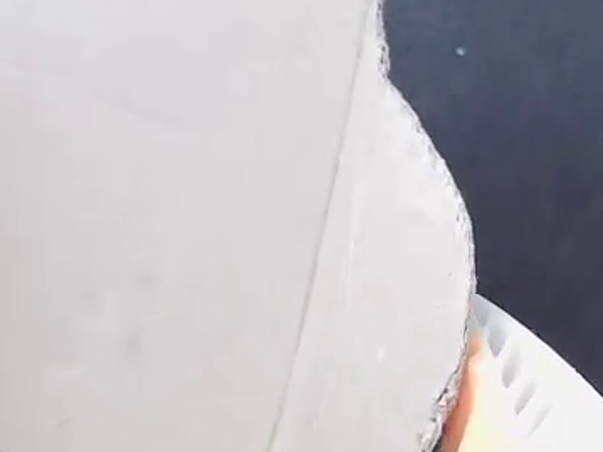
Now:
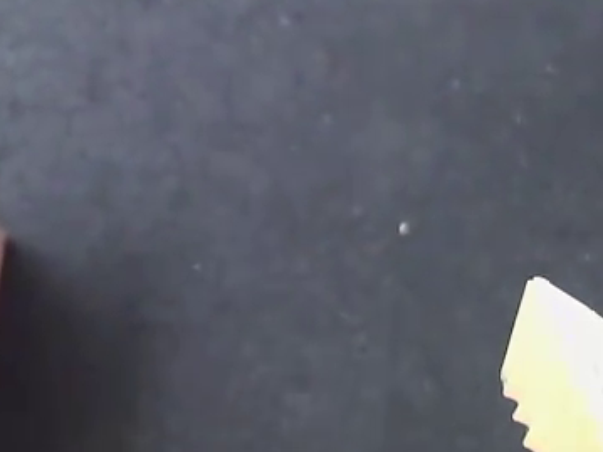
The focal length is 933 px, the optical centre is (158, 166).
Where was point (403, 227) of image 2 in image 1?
out of view
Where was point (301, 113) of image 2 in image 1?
out of view
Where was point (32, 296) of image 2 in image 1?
out of view
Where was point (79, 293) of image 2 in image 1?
out of view
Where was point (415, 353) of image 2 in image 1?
out of view
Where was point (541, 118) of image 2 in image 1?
out of view
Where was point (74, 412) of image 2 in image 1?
out of view
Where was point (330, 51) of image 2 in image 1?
out of view
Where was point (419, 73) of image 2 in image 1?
out of view
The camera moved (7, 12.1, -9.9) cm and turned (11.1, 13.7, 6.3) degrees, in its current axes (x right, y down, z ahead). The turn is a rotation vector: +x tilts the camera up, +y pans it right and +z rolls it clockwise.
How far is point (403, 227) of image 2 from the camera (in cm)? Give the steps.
In image 1: out of view, so can't triangulate
Estimated depth ≈ 32.4 cm
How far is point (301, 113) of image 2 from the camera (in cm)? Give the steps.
In image 1: out of view, so can't triangulate
Estimated depth ≈ 34.6 cm
